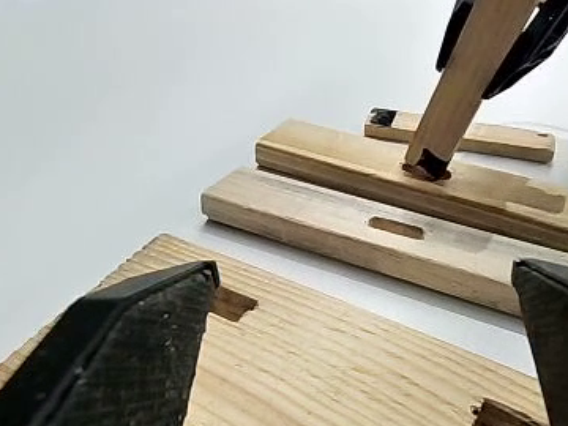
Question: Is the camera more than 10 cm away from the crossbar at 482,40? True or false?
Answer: true

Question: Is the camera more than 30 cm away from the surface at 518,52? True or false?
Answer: false

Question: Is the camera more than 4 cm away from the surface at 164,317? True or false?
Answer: true

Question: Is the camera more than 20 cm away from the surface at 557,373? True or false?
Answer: false

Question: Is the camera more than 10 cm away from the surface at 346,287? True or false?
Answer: true

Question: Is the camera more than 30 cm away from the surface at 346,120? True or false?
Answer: true

